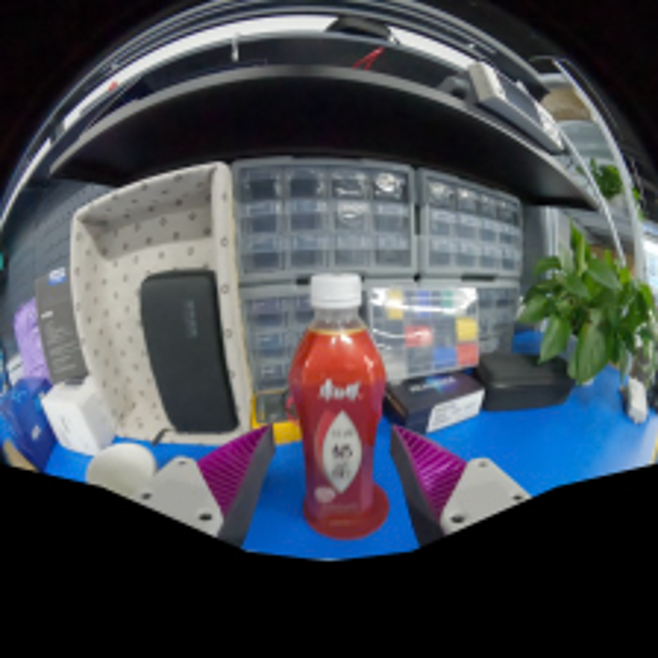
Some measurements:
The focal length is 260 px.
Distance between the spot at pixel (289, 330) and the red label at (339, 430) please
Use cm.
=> 25 centimetres
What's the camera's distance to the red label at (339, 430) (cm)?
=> 15 centimetres
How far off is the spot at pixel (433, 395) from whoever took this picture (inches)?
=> 13 inches
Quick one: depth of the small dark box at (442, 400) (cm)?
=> 31 centimetres
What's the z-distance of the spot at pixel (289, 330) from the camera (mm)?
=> 381 millimetres
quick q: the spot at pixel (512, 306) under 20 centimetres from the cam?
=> Nope
